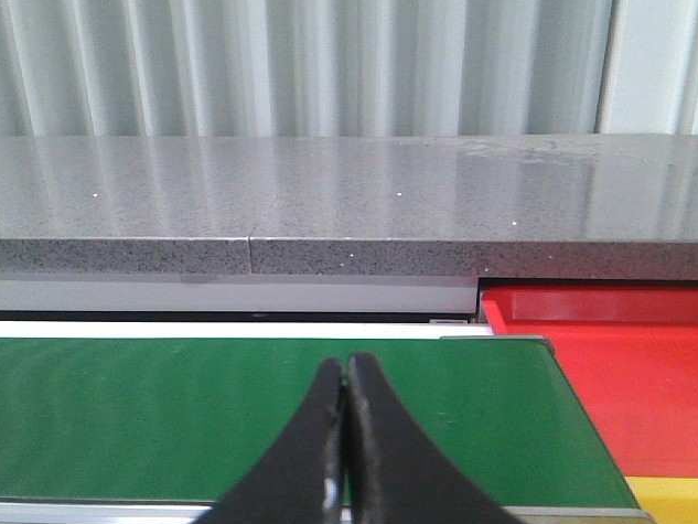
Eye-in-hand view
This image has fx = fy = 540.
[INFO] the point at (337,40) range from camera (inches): 37.0
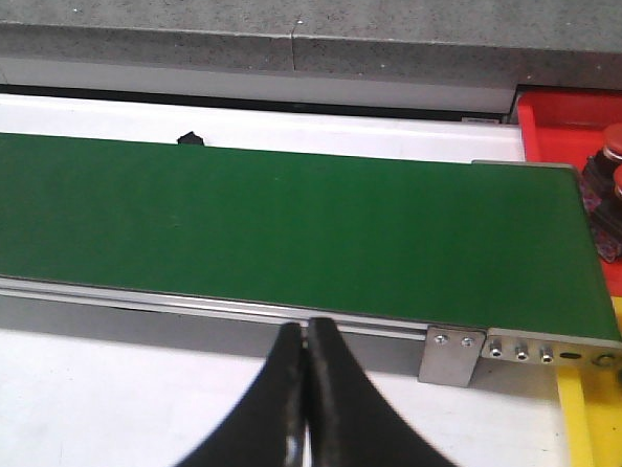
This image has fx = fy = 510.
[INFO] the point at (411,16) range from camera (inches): 20.3
